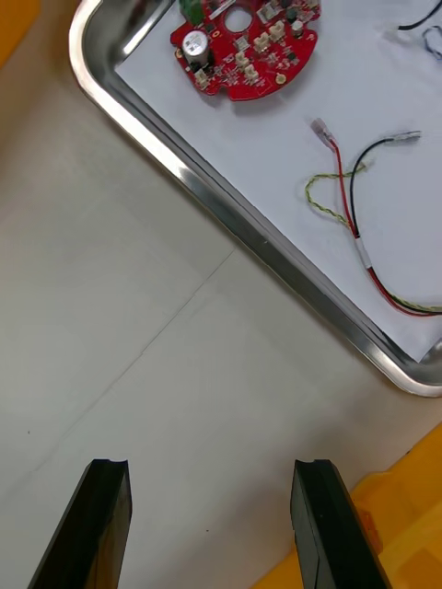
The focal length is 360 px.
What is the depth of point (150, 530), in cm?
30.3
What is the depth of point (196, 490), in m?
0.295
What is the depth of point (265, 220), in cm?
25.8
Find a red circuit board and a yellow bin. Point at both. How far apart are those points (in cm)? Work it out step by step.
Red circuit board: at (278, 64), depth ≈ 23.0 cm
Yellow bin: at (402, 513), depth ≈ 24.3 cm
Difference in the image plane ≈ 30.8 cm
Depth difference = 24.3 - 23.0 = 1.3 cm
Straight-line distance = √(difference in the image plane² + depth difference²) = √(30.8² + 1.3²) = 30.8 cm
